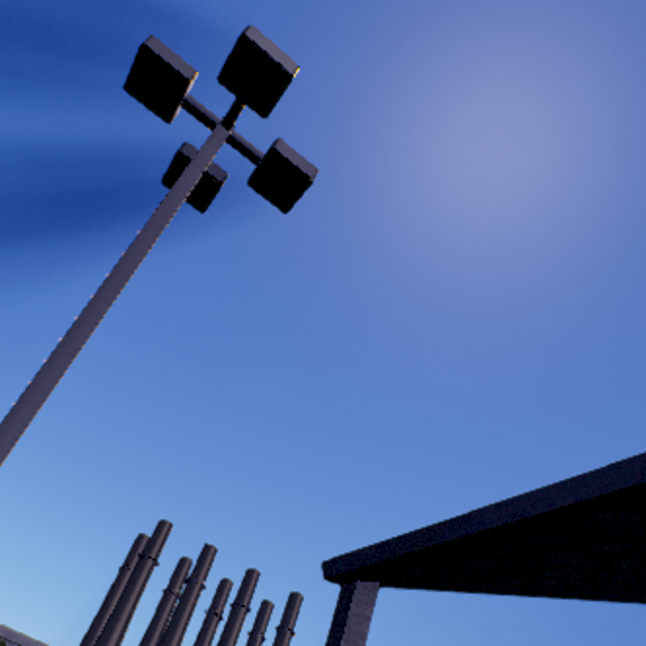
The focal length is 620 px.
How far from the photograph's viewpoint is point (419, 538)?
486 centimetres

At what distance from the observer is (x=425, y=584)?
19.3ft

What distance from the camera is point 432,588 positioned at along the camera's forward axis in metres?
6.11

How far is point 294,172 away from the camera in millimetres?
8059

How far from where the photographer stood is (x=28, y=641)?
136 ft

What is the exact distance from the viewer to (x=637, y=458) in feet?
11.9

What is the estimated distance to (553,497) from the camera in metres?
3.97

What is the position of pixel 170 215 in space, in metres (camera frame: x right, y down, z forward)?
(-1.63, -1.07, 6.78)

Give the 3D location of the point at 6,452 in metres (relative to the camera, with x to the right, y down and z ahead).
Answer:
(-2.45, 1.03, 4.63)

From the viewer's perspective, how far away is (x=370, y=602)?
546 centimetres

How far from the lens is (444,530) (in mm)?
4661
